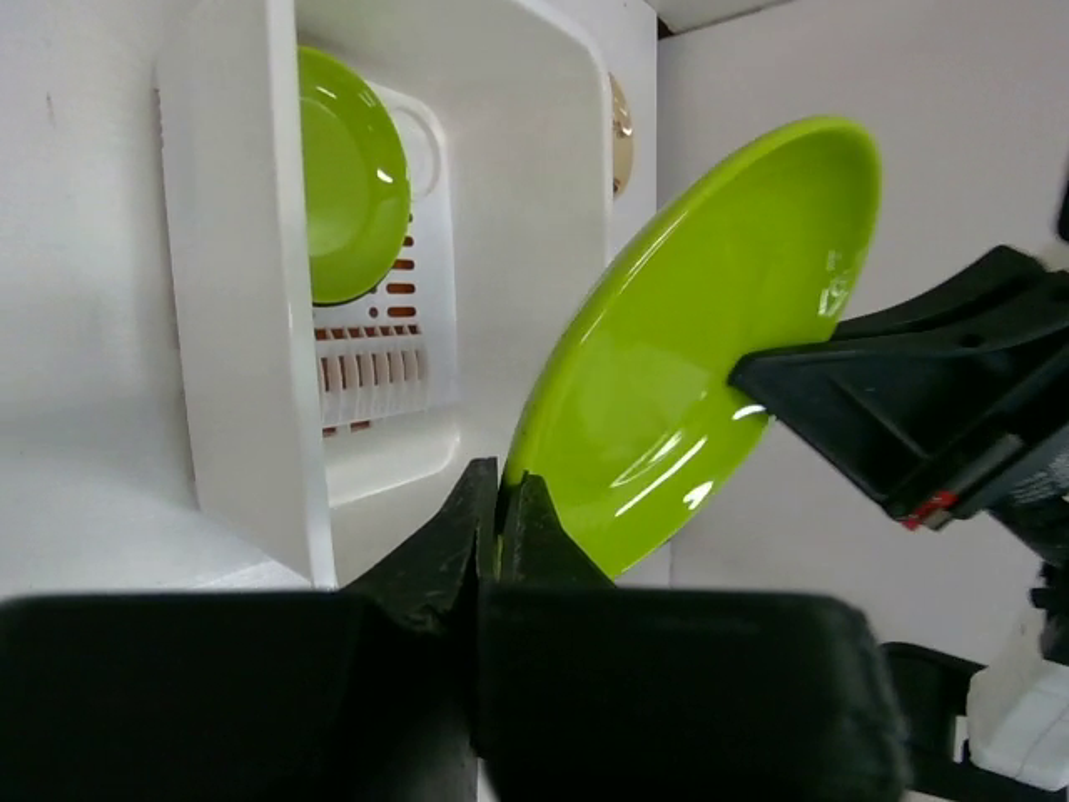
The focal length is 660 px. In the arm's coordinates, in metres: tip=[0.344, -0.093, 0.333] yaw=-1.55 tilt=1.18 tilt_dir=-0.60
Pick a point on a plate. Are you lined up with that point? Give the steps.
Plate: pixel (358, 196)
Spot straight below the gripper: (19, 426)
Error right in the image ≈ 0.172 m
Error up in the image ≈ 0.148 m
Image right, in the arm's axes = (cos(yaw), sin(yaw)) = (cos(-1.55), sin(-1.55)) = (0.021, -1.000)
Image up, in the arm's axes = (-sin(yaw), cos(yaw)) = (1.000, 0.021)
Move = error right × image right + error up × image up = 0.172 × (0.021, -1.000) + 0.148 × (1.000, 0.021) = (0.152, -0.169) m
Target = tip + move = (0.344, -0.093) + (0.152, -0.169) = (0.496, -0.262) m
Distance to move = √(0.152² + (-0.169)²) = 0.227 m
Lined up (within 0.02 m)? 0.227 ≥ 0.02, so no
